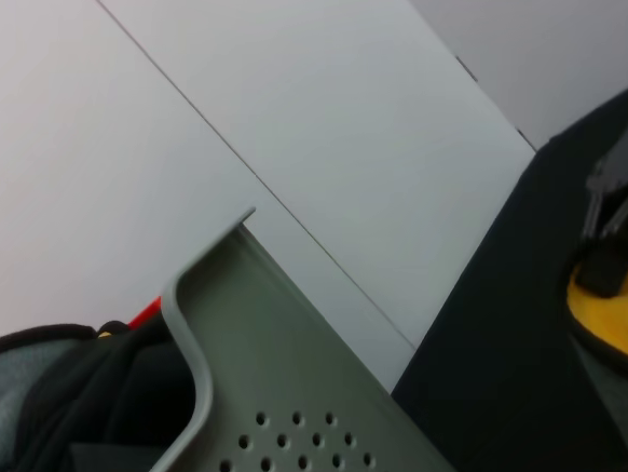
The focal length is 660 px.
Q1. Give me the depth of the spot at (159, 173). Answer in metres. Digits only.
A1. 0.527

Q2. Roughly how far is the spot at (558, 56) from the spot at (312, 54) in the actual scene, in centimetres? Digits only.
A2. 31.4

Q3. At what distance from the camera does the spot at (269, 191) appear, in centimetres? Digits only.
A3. 57.8

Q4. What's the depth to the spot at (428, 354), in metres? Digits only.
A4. 0.556

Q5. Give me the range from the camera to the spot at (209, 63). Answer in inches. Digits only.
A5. 24.1

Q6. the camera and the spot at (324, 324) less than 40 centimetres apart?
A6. yep

